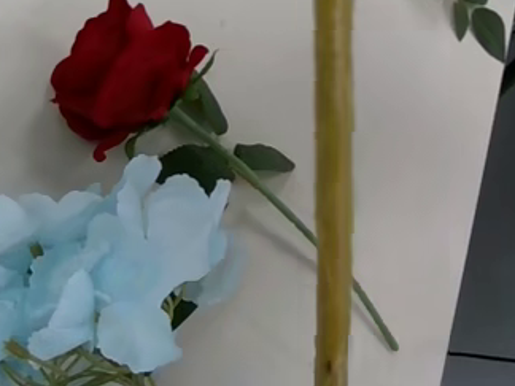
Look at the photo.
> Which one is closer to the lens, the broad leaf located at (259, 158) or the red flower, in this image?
the red flower
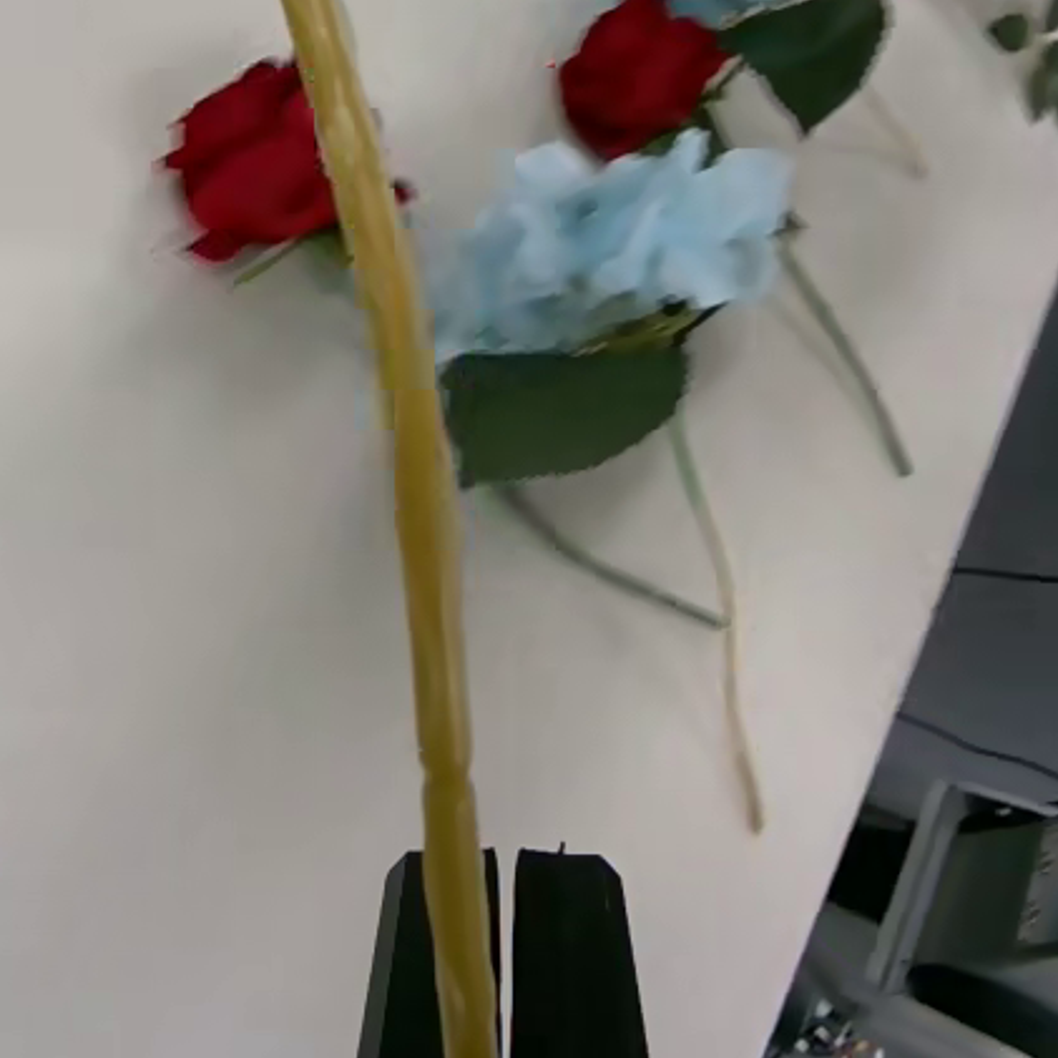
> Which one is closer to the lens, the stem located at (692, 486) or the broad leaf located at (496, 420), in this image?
the broad leaf
